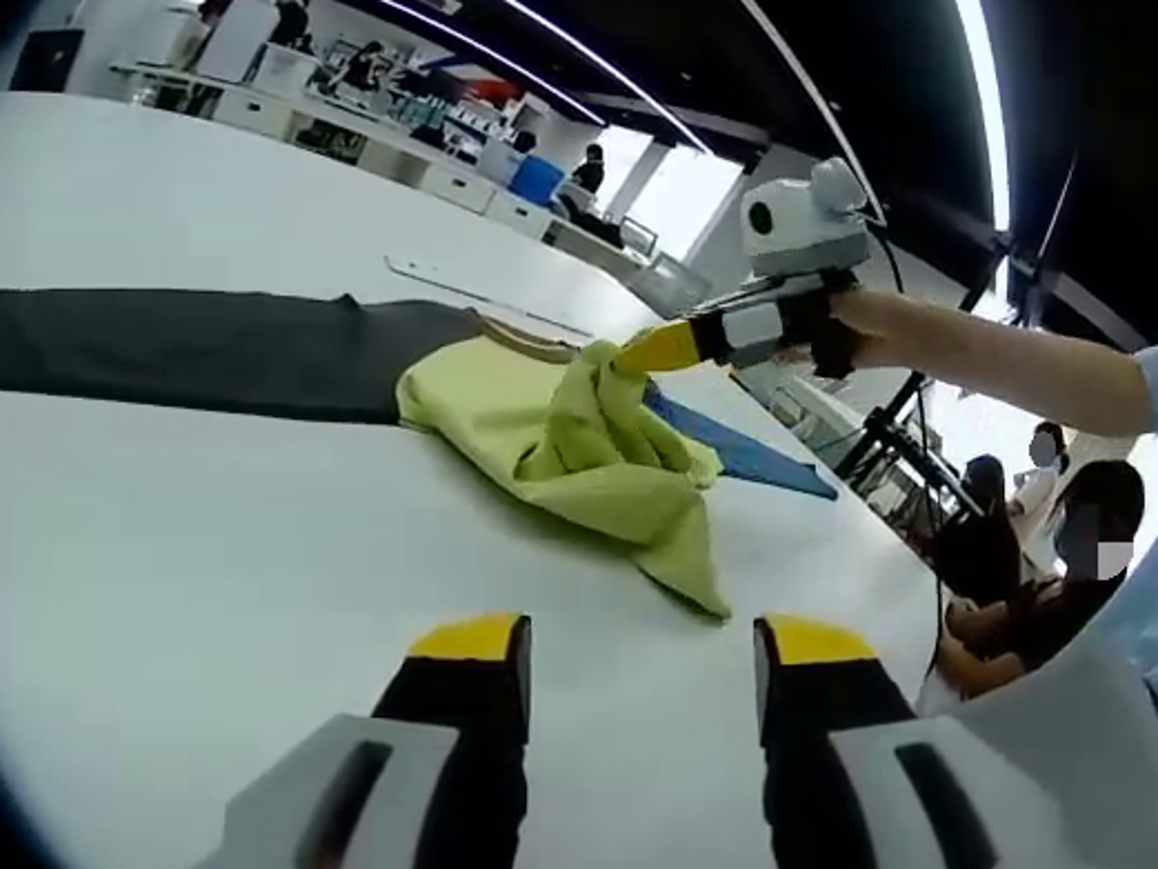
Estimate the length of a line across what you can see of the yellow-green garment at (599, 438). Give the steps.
Real size: about 9.3 cm
Endpoints: (555, 512), (639, 373)
Apparent size = sqrt((639 - 555)^2 + (512 - 373)^2) = 162 px
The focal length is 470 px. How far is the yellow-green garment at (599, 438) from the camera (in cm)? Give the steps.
Depth = focal length * real size / apparent size = 470 * 9.3 / 162 = 27.0 cm
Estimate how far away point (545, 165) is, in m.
2.380
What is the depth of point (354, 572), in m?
0.148
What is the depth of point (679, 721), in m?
0.175
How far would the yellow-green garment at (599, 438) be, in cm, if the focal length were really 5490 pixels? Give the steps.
Depth = focal length * real size / apparent size = 5490 * 9.3 / 162 = 315.2 cm
